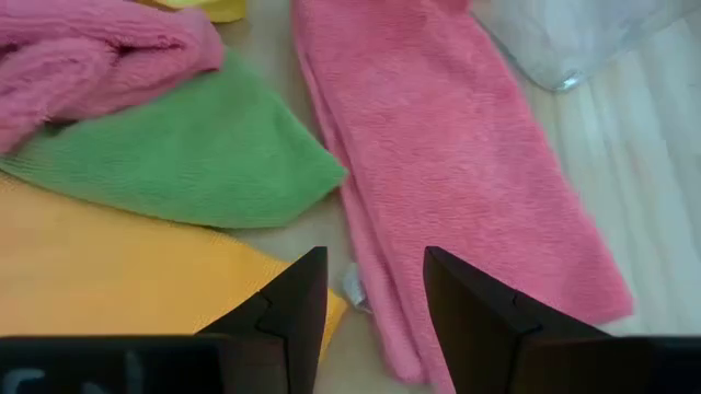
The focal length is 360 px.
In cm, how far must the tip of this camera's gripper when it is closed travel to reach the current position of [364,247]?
8.2

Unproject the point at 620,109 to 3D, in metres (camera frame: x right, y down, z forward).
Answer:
(0.212, -0.070, 0.276)

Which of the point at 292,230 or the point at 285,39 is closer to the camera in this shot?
the point at 292,230

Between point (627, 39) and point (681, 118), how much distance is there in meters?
0.080

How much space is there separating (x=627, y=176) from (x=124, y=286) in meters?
0.322

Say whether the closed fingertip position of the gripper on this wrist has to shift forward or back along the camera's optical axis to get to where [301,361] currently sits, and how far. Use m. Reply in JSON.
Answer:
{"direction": "back", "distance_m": 0.040}

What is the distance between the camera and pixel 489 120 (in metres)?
0.239

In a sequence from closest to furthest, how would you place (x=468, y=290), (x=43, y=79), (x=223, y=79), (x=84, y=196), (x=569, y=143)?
(x=468, y=290) < (x=43, y=79) < (x=84, y=196) < (x=223, y=79) < (x=569, y=143)

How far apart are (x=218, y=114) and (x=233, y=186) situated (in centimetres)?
4.4

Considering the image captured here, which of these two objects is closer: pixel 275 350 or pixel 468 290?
pixel 275 350

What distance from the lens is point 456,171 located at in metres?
0.223

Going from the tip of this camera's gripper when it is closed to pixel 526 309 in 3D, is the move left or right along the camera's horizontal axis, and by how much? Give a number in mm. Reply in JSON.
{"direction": "right", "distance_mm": 24}

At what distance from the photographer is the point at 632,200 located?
0.813ft

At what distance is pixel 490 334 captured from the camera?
6.9cm

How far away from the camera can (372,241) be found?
0.632 ft

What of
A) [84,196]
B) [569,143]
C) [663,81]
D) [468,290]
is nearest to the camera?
[468,290]

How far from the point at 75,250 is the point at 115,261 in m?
0.019

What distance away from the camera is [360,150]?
212 mm

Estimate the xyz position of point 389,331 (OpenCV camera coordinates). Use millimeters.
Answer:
(21, 66, 178)

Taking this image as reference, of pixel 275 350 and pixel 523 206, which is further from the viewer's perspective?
pixel 523 206

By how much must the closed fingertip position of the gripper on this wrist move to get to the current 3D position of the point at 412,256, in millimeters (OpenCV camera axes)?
(24, 12, 80)

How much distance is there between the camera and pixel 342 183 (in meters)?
0.194

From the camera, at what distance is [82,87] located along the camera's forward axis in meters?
0.140

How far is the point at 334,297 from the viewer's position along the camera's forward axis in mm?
183

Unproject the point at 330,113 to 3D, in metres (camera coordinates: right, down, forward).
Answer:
(-0.011, -0.053, 0.221)

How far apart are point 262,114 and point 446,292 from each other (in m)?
0.139

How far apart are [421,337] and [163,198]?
14.1 cm
